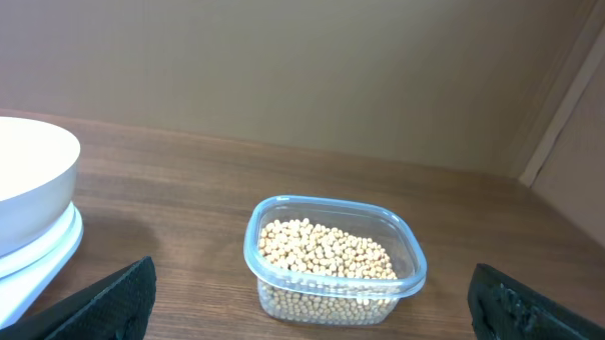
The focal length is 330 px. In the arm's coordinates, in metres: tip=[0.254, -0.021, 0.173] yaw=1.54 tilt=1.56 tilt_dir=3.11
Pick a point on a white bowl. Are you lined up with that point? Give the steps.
White bowl: pixel (37, 146)
Spot straight below the gripper: below the image
Error right in the image ≈ -0.264 m
Error up in the image ≈ 0.224 m
Image right, in the arm's axes = (cos(yaw), sin(yaw)) = (cos(1.54), sin(1.54)) = (0.031, 1.000)
Image up, in the arm's axes = (-sin(yaw), cos(yaw)) = (-1.000, 0.031)
Move = error right × image right + error up × image up = -0.264 × (0.031, 1.000) + 0.224 × (-1.000, 0.031) = (-0.232, -0.257) m
Target = tip + move = (0.254, -0.021) + (-0.232, -0.257) = (0.022, -0.278) m
Distance to move = √((-0.232)² + (-0.257)²) = 0.346 m
Lined up (within 0.02 m)? 0.346 ≥ 0.02, so no
